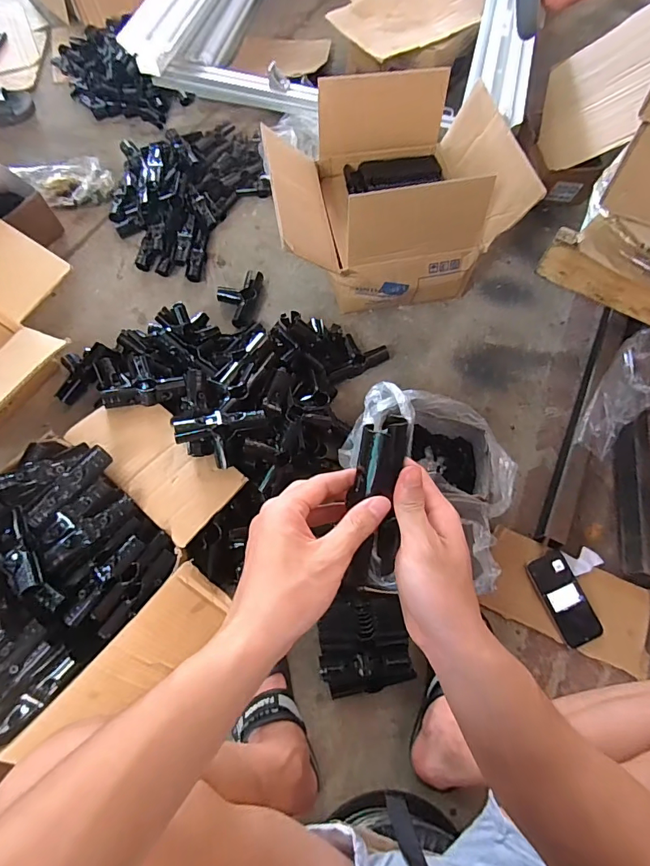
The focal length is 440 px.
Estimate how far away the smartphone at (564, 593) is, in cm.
72.2
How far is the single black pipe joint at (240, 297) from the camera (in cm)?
92.6
